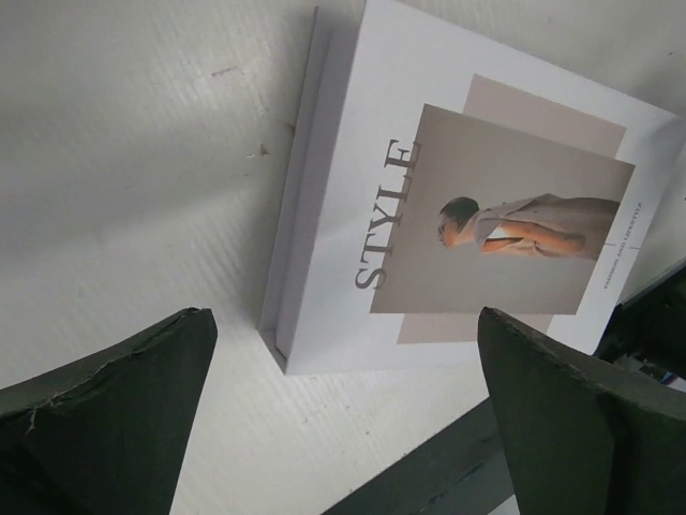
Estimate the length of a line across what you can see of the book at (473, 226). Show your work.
True size ≈ 15.6 cm
Edge pixels: (448, 363), (506, 47)
Size in pixels = sqrt((506 - 448)^2 + (363 - 47)^2) = 321 px
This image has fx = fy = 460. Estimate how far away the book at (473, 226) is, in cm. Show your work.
Distance = focal length * true size / size in pixels = 460 * 15.6 / 321 = 22.4 cm
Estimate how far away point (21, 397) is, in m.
0.077
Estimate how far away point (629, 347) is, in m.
0.397
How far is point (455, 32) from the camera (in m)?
0.181
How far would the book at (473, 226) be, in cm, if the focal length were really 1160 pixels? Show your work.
Distance = focal length * true size / size in pixels = 1160 * 15.6 / 321 = 56.4 cm
